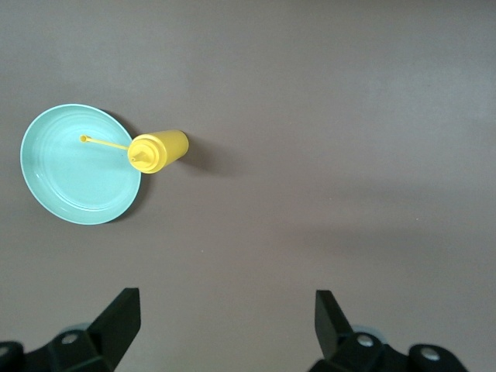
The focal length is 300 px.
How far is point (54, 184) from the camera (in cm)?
50.5
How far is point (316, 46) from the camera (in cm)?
45.8
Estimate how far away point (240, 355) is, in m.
0.58
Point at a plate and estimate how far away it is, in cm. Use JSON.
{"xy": [85, 182], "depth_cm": 50.6}
